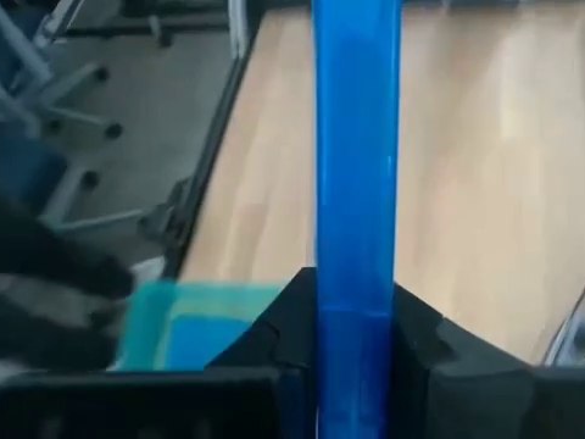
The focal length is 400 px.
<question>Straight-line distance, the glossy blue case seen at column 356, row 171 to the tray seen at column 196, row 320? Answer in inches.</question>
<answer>about 17.6 in</answer>
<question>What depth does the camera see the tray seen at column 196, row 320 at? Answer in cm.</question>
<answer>about 47.8 cm</answer>
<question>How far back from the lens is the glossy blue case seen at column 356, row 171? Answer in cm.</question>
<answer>about 6.9 cm</answer>
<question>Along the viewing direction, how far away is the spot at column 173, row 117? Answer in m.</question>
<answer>about 1.685 m</answer>
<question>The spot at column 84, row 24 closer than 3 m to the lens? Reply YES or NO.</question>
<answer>YES</answer>
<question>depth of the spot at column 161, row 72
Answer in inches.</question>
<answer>about 71.3 in</answer>
